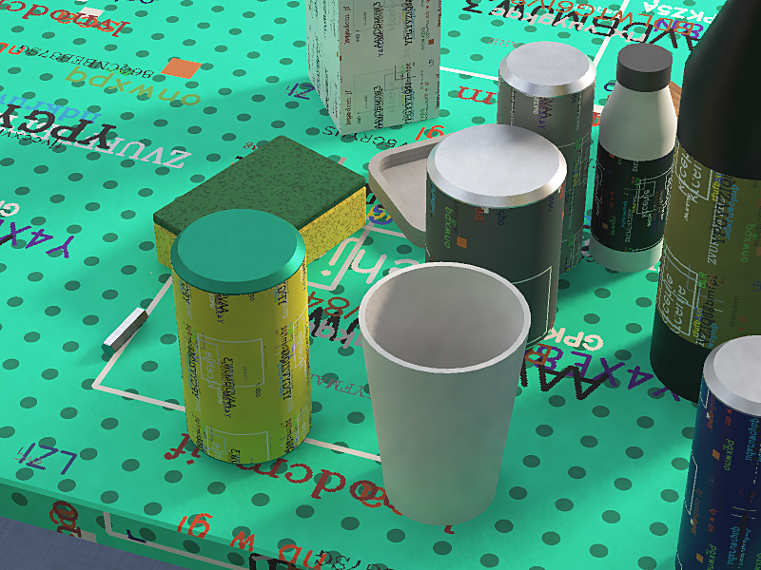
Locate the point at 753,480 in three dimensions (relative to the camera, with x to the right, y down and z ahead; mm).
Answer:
(164, 86, 791)

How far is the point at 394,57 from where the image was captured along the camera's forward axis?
1.136 metres

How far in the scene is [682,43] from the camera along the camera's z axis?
1247 mm

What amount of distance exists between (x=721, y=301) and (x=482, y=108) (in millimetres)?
315

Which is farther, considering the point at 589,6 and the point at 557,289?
the point at 589,6

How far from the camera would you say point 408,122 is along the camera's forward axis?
1170mm

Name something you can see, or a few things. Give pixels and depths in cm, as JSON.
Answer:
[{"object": "can", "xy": [243, 334], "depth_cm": 86.8}, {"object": "cup", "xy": [442, 408], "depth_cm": 83.2}]

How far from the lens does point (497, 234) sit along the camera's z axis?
3.066 ft

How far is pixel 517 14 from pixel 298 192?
30.1cm

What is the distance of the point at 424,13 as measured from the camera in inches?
44.20

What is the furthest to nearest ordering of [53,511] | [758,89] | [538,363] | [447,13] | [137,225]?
[447,13]
[137,225]
[538,363]
[53,511]
[758,89]

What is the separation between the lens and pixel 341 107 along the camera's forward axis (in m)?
1.146

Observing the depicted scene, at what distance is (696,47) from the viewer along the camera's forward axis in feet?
2.859

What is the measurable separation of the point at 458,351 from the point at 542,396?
8.7cm

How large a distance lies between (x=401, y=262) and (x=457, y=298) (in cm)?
17.7

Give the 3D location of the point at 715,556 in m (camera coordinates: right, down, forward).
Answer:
(0.154, 0.125, 0.828)

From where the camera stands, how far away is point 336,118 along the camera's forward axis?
116.3cm

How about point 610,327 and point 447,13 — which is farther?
point 447,13
